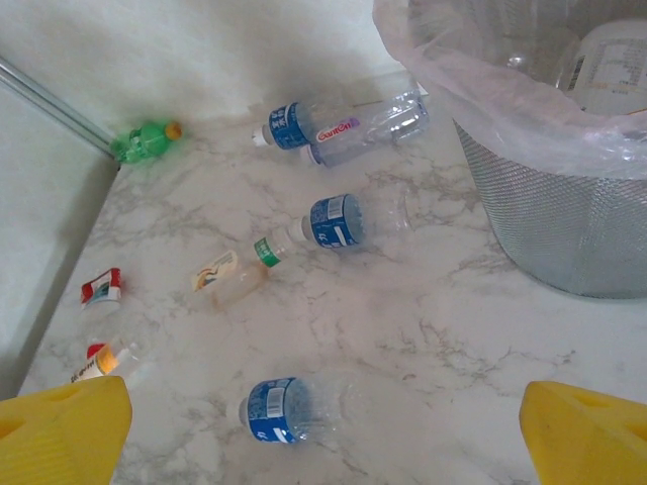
Q: Estimate depth: the surface at (444, 278). (Unit: inches) Number only.
A: 17.8
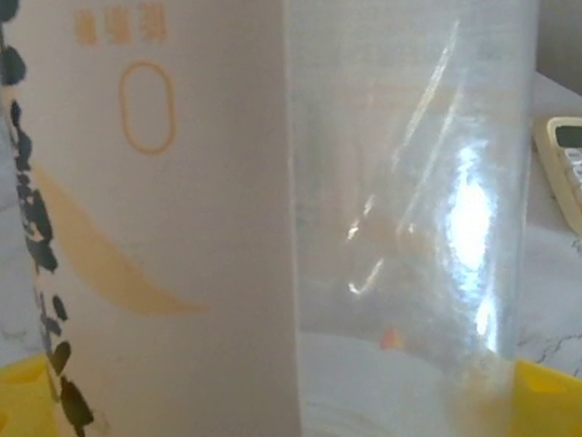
Q: Estimate depth: the surface at (101, 374). (Unit: inches) Number only.
A: 2.3
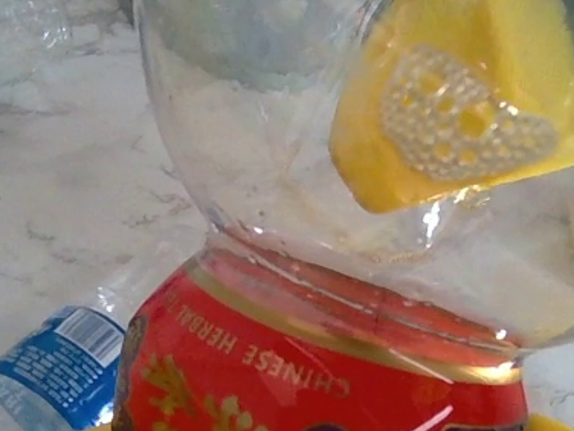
Q: Estimate depth: the surface at (165, 346). (Unit: inches) Number only.
A: 2.7
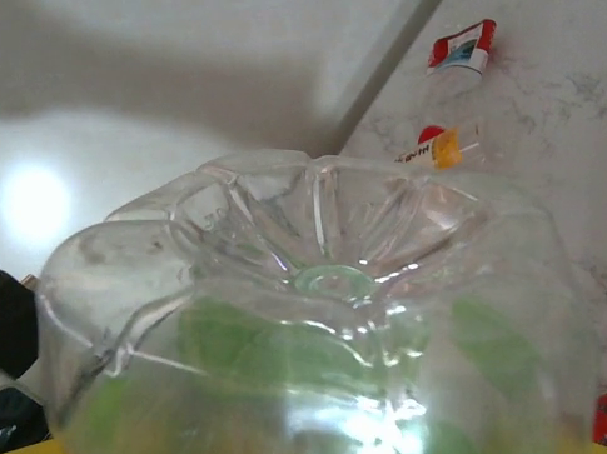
Q: Estimate depth: the surface at (64, 156). (Unit: inches) Number only.
A: 26.4
